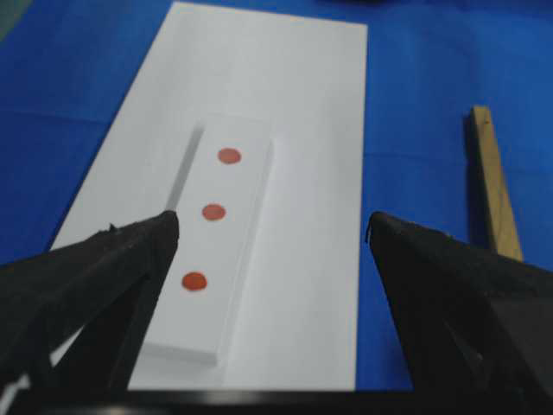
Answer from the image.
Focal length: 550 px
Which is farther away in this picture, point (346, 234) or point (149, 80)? point (149, 80)
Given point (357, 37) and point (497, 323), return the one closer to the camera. point (497, 323)
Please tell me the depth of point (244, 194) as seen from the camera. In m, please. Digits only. 0.418
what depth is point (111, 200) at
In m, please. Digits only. 0.430
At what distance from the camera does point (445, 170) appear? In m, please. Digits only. 0.477
